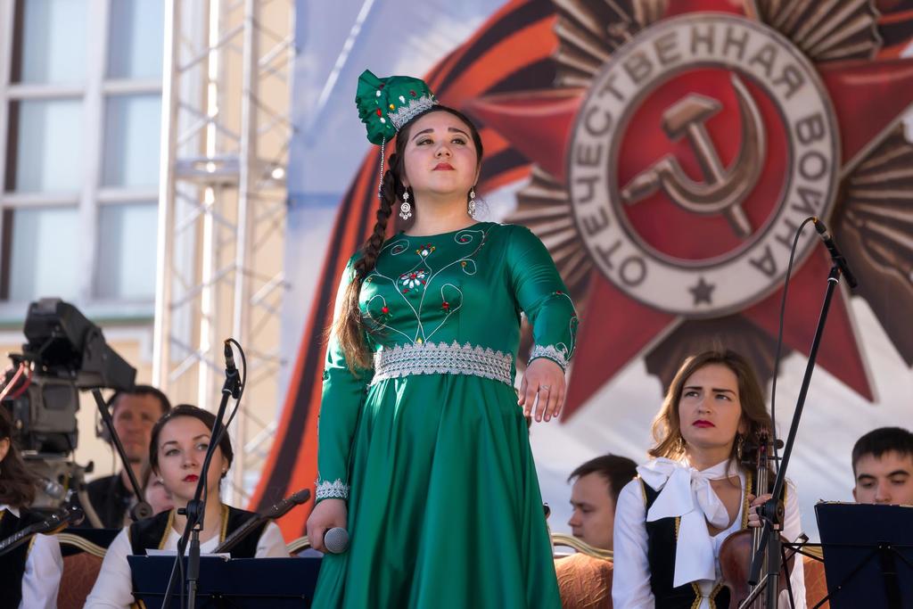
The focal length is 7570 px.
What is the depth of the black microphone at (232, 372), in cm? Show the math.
Edge pixels: (230, 338), (230, 394)
Actual span across the line of sight ≈ 12.4 cm
Apparent span = 394 - 338 = 56 px
Distance = focal length × actual span / apparent span = 7570 × 12.4 / 56 = 1676.2 cm
